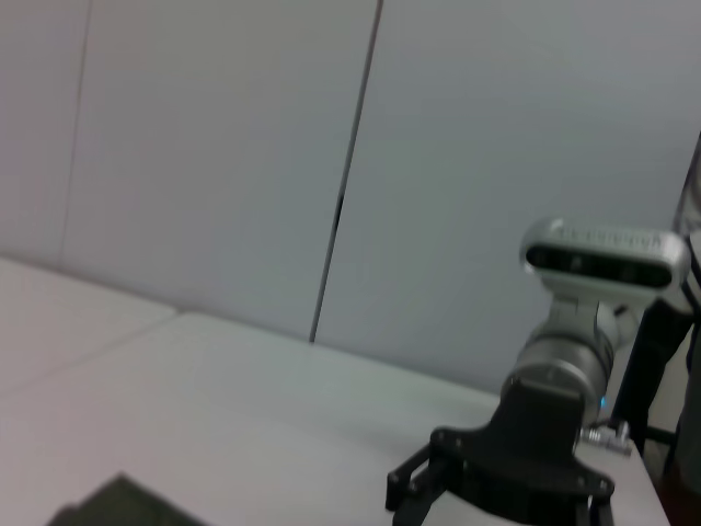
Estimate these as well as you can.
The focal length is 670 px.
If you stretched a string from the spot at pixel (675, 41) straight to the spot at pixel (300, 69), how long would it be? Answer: 41.8 cm
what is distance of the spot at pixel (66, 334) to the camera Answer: 74.1 cm
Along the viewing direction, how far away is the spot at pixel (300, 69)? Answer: 81.8 cm
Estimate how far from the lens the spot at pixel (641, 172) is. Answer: 75.2 cm
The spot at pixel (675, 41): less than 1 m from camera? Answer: yes
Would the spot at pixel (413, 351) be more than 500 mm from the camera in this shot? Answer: yes
